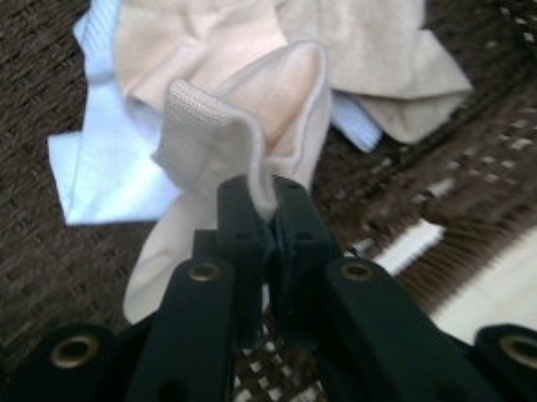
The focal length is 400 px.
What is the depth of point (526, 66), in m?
0.258
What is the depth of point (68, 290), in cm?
22.1
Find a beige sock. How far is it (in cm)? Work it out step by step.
Pixel: (197, 28)
Edges: (115, 37), (283, 37)
Apparent size = 283 - 115 = 168 px
Physical size ~ 8.5 cm
Depth = focal length * physical size / apparent size = 400 * 8.5 / 168 = 20.2 cm
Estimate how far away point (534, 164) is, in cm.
17.0
